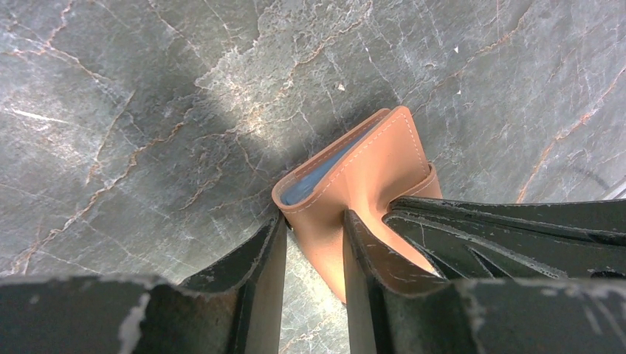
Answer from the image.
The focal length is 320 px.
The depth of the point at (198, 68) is 11.3 centimeters.
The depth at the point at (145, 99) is 10.9 centimeters.
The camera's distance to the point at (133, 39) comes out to 10.1 centimeters.
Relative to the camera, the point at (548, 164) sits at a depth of 25.9 centimeters.
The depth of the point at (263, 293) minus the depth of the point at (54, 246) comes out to -3.5 centimeters.
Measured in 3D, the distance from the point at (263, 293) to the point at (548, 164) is 27.5 centimeters.
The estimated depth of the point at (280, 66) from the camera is 12.7 centimeters.
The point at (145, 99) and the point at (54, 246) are 6.2 centimeters apart.
